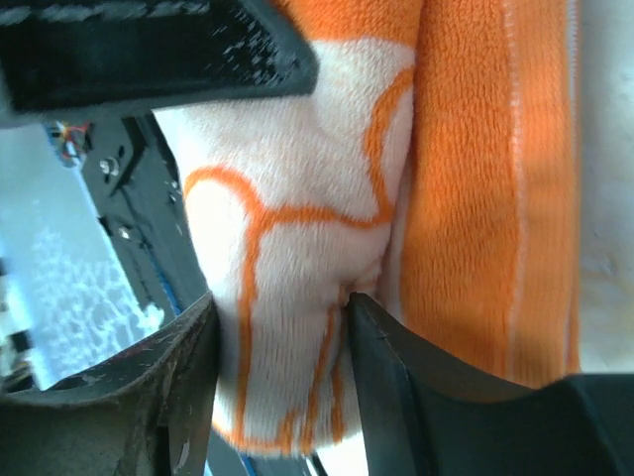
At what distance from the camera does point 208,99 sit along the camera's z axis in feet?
0.378

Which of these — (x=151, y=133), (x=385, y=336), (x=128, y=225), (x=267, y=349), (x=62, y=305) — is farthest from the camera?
(x=62, y=305)

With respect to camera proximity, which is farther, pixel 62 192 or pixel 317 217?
pixel 62 192

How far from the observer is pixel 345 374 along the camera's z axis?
0.137 m

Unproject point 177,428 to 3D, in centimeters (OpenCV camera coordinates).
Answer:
(-2.8, 3.8, 8.3)

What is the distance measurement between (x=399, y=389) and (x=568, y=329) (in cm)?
7.0

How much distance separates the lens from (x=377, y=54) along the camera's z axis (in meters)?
0.113

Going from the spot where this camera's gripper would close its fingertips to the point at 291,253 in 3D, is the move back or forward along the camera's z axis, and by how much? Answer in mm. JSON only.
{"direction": "back", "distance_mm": 31}

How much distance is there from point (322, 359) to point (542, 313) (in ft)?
0.209

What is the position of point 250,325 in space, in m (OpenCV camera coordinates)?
(-0.019, 0.025, 0.123)

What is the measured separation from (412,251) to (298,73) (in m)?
0.062

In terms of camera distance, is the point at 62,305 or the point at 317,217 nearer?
the point at 317,217

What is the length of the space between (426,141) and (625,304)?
74 millimetres

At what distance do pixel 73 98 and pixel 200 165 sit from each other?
36 mm

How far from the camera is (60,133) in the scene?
0.355 m

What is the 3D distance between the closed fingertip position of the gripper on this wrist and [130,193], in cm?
20.8

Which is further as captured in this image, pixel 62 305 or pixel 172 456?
pixel 62 305

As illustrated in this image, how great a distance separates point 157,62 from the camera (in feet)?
0.351

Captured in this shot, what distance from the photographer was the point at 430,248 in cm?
13.0

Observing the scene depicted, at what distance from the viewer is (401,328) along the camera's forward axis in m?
0.108

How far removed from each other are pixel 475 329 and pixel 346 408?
0.155 ft

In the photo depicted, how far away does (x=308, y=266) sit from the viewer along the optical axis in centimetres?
11.9

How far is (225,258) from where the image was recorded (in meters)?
0.121

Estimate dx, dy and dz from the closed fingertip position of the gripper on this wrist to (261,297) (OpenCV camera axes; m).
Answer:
(-0.006, -0.005, -0.029)

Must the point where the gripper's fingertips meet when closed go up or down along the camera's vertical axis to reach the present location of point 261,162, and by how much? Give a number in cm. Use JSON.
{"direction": "up", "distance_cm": 4.3}

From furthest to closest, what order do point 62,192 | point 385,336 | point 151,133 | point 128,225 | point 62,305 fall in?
1. point 62,305
2. point 62,192
3. point 128,225
4. point 151,133
5. point 385,336

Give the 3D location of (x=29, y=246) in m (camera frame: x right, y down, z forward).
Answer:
(-0.348, 0.010, 0.502)
